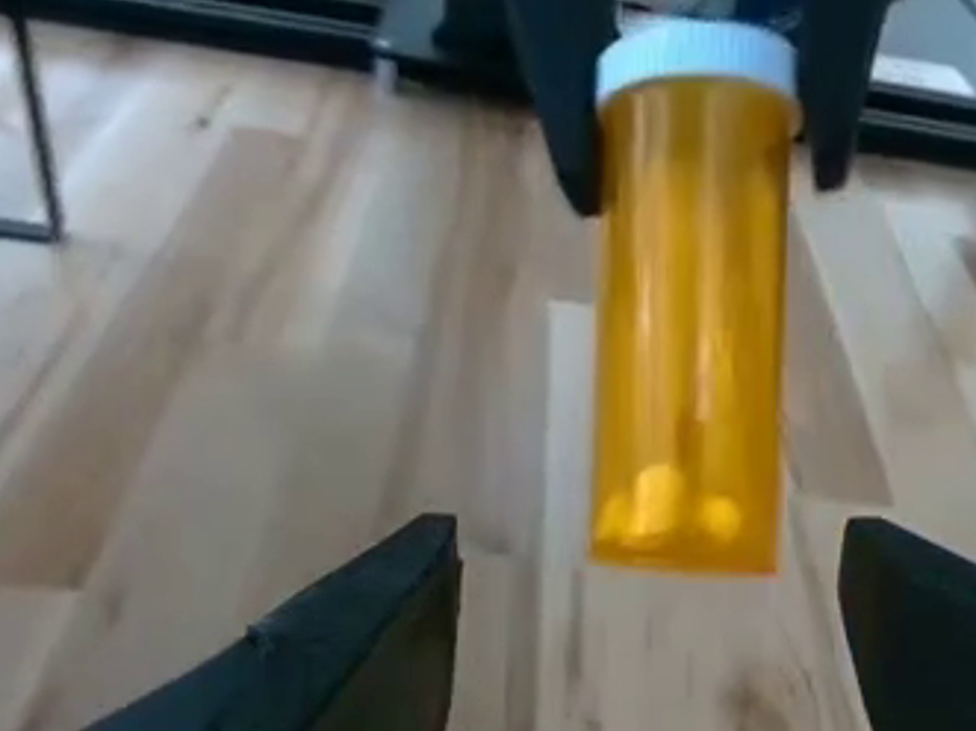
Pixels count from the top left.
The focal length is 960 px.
Input: To set a cup down right next to the white cap located at [670, 48], which side of the image should it go on, right or left?
Output: right
Input: If air were blown at the white-capped amber-yellow plastic medicine bottle located at [697, 98] from the outside inward toward the photo's middle, which way would the white-capped amber-yellow plastic medicine bottle located at [697, 98] be pushed, left or right?
Output: left
